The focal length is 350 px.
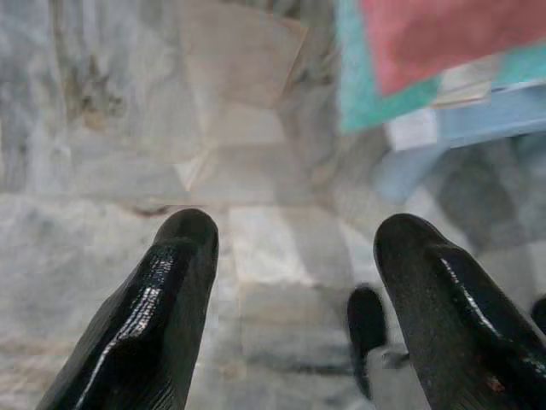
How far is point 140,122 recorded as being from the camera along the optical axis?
2.705ft

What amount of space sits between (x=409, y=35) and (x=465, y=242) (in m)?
0.511

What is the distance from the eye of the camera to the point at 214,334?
0.708 m

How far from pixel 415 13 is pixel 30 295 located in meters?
0.934

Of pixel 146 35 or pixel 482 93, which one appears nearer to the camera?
pixel 482 93

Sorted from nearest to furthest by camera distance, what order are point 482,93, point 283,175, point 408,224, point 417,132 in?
point 408,224, point 482,93, point 417,132, point 283,175

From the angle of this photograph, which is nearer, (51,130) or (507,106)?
(507,106)

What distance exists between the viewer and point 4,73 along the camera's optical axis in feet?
2.953

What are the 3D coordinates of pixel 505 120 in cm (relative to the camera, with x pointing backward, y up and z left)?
(-38.1, 9.3, -25.2)

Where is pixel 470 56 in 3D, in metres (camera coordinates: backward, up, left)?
(-0.271, 0.116, -0.152)

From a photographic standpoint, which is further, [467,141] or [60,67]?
[60,67]

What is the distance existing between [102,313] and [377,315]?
65.2cm

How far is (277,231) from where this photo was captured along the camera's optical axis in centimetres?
72.0

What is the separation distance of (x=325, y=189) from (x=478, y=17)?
1.554 feet

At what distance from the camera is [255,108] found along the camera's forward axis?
79.8cm

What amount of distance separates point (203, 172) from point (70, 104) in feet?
1.308

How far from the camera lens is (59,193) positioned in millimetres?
831

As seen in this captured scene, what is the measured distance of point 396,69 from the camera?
284mm

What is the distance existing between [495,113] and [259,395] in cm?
62.3

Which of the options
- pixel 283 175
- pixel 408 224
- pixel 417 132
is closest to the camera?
pixel 408 224

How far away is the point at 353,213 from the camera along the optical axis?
69.9 centimetres

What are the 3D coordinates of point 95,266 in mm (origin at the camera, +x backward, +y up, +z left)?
(-783, -139, 411)

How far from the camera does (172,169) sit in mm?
792
